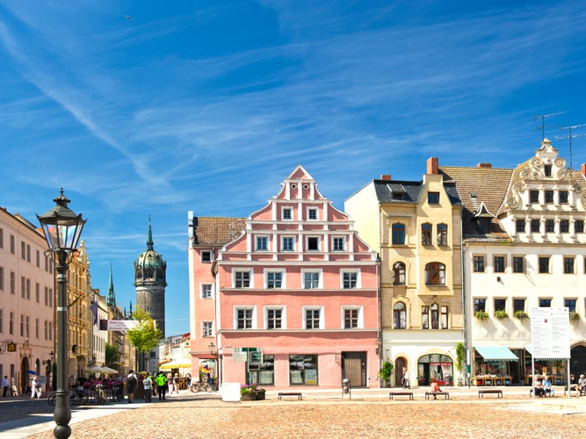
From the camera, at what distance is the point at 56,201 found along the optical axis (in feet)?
54.9

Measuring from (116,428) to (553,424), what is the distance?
13383 millimetres

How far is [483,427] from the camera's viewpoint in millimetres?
25749

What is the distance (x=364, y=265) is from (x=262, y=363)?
10107 mm

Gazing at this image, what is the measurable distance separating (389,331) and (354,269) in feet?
16.8

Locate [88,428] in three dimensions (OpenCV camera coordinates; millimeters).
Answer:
(-6456, 6582, 28255)

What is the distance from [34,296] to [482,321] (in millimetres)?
35323

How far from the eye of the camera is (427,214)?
6530cm

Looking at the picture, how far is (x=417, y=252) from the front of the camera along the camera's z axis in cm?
6494

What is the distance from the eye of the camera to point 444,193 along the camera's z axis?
6572 centimetres

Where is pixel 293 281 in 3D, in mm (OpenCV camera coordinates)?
(64, 4405, 63475)

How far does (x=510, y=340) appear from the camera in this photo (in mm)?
64773

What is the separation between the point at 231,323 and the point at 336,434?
38531 mm

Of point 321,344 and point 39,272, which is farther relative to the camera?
point 39,272

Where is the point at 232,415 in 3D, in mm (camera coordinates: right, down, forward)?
(-2259, 7321, 33318)

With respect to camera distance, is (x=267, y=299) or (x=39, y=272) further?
(x=39, y=272)

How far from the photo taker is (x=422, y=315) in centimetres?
6456

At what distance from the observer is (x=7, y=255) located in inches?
2506

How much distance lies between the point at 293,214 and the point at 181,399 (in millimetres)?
17863

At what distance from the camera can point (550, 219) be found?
66.5 m
